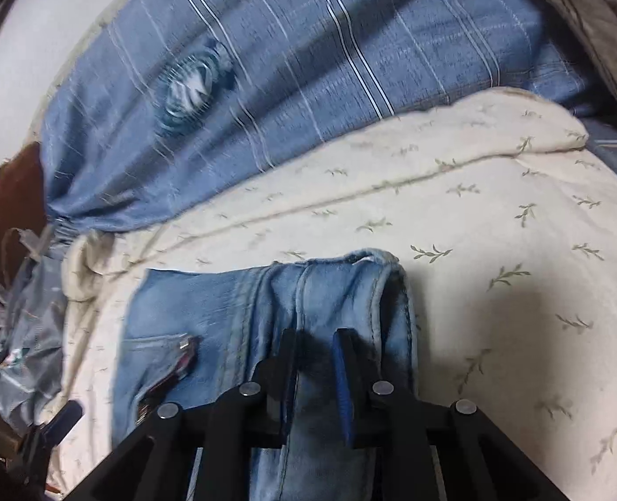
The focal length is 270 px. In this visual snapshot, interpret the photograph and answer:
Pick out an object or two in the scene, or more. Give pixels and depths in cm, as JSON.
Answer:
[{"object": "cream quilt", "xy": [507, 227], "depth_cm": 13.2}, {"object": "jeans", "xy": [264, 306], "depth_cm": 12.6}]

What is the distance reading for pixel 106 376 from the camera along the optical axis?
0.237 m

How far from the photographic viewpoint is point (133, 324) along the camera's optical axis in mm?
165

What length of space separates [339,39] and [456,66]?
0.138 metres

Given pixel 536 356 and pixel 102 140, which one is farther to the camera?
pixel 102 140

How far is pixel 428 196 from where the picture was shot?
0.608 ft

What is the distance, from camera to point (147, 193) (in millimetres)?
400

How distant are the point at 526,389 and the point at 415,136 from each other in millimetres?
226

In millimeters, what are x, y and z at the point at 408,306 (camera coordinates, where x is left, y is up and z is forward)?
(-44, -24, 112)

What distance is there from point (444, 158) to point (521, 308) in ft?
0.445

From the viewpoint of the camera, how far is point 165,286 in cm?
16.7

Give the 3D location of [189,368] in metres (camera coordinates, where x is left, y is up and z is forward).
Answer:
(0.062, -0.061, 0.122)

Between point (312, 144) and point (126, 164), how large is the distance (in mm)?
304

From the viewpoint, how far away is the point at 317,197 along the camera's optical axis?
0.244m

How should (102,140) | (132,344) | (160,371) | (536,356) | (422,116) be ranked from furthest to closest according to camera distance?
1. (102,140)
2. (422,116)
3. (132,344)
4. (160,371)
5. (536,356)

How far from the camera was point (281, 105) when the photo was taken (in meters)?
0.299

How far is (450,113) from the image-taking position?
8.93 inches

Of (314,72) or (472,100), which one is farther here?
(314,72)
